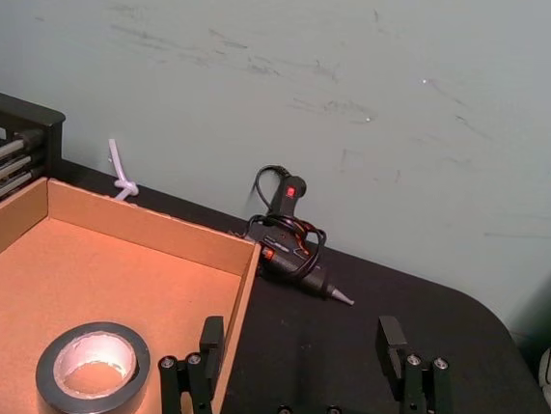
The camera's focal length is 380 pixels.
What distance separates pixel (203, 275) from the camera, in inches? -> About 13.5 in
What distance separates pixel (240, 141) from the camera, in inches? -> About 16.0 in
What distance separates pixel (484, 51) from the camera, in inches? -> About 13.1 in
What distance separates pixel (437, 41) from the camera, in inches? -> About 13.2 in
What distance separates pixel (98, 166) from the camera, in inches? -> About 17.7 in
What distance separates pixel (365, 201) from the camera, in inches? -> About 16.4 in
